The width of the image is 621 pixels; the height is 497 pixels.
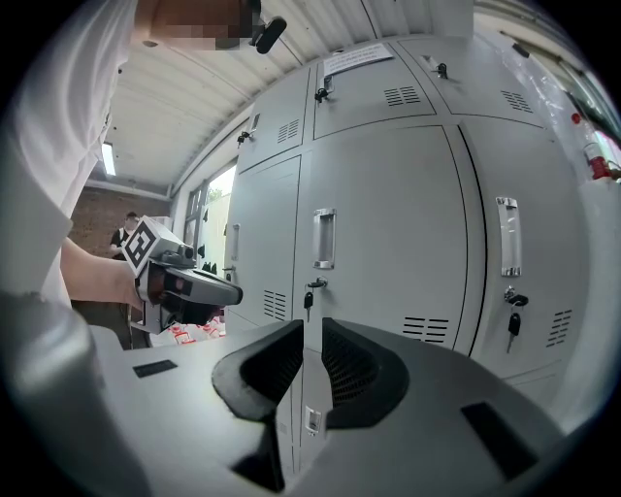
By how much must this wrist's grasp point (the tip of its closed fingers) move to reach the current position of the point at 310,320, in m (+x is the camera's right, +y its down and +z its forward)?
(0.005, 0.088, 0.160)

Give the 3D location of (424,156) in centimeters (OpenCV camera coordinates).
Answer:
(18.4, -14.8, 18.0)

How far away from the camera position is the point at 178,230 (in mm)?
2589

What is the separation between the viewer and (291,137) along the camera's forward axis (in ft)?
1.078

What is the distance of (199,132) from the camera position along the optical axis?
1524 millimetres

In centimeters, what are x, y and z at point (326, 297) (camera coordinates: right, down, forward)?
(2.7, 8.8, 25.2)

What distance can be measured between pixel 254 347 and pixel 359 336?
0.058 metres

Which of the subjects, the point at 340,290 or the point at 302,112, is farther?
the point at 302,112

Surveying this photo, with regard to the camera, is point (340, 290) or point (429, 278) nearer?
point (429, 278)

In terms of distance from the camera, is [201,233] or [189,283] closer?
[189,283]

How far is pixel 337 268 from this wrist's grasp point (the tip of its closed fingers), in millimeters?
150

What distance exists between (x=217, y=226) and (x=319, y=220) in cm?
231.6

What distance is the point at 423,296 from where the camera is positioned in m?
0.175

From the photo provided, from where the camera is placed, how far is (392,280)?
0.656ft

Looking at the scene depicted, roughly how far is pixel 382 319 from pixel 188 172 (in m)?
3.549

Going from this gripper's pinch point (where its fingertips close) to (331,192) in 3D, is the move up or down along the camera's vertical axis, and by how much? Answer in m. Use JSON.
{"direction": "up", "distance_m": 0.156}

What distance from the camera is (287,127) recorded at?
0.340 meters

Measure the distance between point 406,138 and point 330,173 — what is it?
0.154 meters

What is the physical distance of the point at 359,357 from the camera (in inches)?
2.66

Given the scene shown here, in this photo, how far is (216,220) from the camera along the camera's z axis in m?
2.075

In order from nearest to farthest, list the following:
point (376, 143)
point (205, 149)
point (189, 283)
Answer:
point (189, 283) → point (376, 143) → point (205, 149)

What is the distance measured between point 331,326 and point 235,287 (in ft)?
0.486

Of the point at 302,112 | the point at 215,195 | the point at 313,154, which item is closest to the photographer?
the point at 313,154

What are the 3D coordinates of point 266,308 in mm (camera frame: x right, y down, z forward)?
(-107, 144, 328)

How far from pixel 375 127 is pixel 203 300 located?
1.328 feet

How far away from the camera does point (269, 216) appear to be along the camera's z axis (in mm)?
341

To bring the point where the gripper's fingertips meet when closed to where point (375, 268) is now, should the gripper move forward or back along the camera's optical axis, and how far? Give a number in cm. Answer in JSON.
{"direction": "forward", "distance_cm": 10.7}
